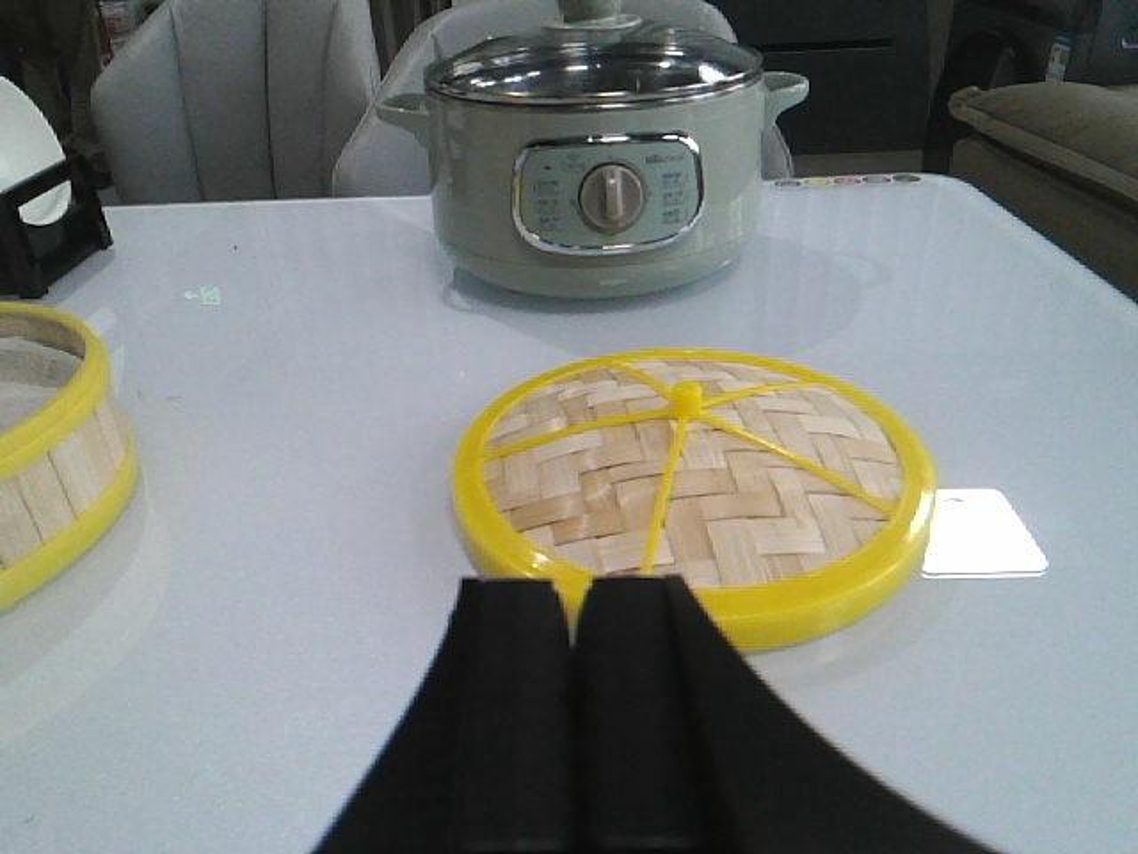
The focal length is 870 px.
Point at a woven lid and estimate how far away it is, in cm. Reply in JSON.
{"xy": [749, 475], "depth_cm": 37.3}
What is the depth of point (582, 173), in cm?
53.9
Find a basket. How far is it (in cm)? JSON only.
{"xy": [68, 461], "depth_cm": 38.4}
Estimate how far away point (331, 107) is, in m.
1.389
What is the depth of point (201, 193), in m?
1.511
